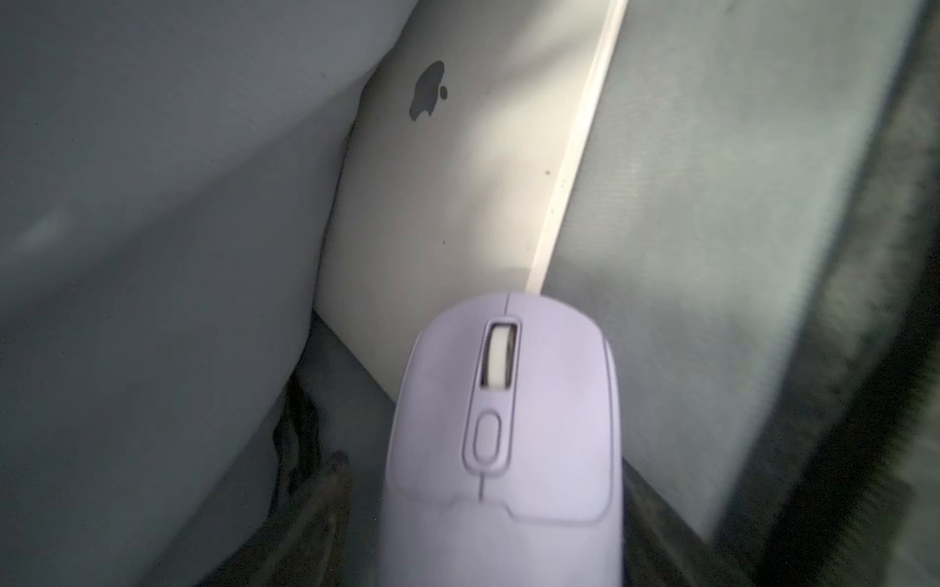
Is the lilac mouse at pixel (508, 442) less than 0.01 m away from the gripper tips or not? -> No
